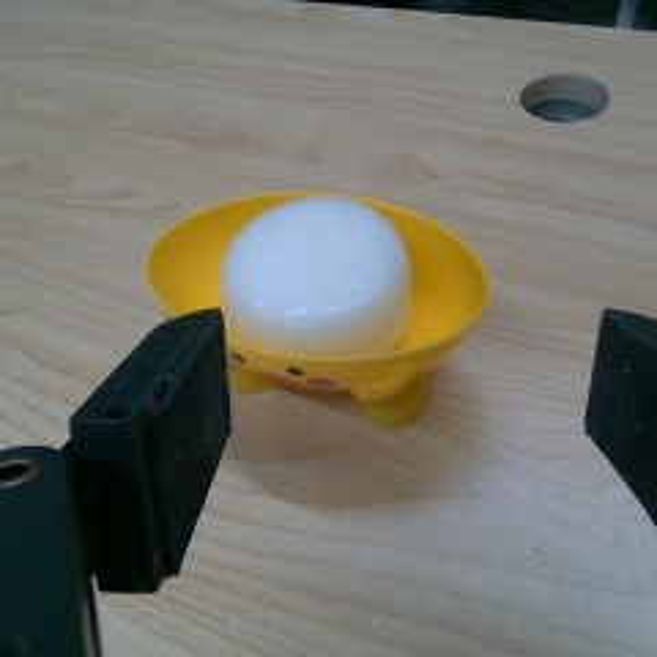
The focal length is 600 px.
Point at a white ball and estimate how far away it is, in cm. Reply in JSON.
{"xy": [316, 277], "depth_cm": 19.4}
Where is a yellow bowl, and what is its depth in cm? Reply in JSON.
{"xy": [384, 379], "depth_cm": 19.2}
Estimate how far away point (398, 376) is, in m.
0.191
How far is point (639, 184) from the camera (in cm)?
29.5
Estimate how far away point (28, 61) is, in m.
0.472
